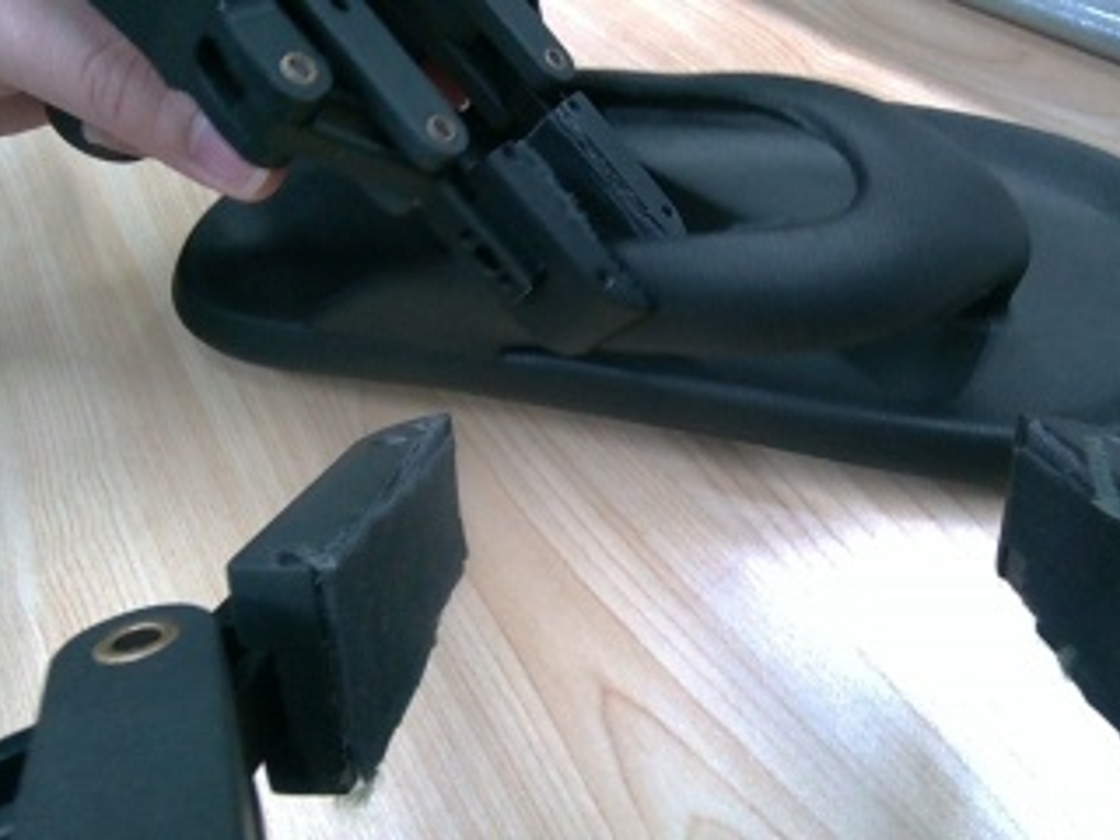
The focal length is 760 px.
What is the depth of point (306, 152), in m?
0.127
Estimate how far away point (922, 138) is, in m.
0.152
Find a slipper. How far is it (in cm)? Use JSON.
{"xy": [789, 264], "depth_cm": 13.9}
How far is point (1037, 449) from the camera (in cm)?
8.8
